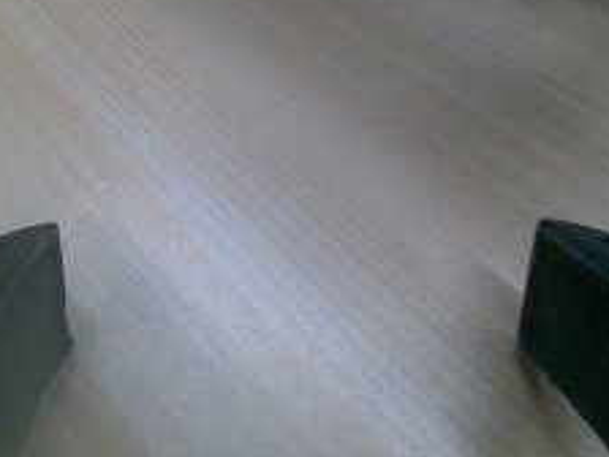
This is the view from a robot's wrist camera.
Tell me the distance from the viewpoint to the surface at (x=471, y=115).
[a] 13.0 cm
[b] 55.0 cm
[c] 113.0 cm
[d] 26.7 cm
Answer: a
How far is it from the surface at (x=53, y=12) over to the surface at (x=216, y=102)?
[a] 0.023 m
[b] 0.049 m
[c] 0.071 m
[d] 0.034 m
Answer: b
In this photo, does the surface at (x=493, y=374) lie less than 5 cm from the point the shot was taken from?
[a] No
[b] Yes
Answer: a
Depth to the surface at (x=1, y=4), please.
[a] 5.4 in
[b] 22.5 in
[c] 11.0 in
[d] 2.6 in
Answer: a
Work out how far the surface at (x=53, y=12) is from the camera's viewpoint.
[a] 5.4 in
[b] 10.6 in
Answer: a
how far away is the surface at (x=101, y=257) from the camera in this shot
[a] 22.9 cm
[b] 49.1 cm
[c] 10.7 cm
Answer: c
